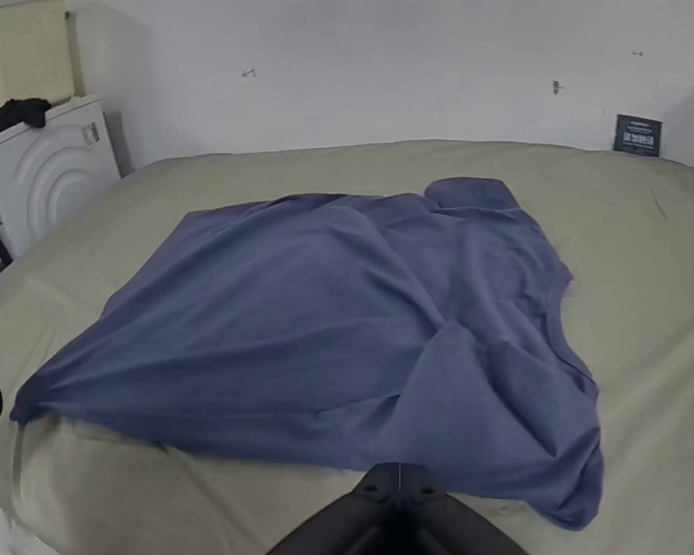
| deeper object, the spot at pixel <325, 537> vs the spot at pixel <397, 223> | the spot at pixel <397, 223> |
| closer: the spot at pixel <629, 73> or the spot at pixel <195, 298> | the spot at pixel <195, 298> |
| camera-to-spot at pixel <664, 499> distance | 17 centimeters |
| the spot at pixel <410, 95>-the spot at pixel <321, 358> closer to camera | the spot at pixel <321, 358> |
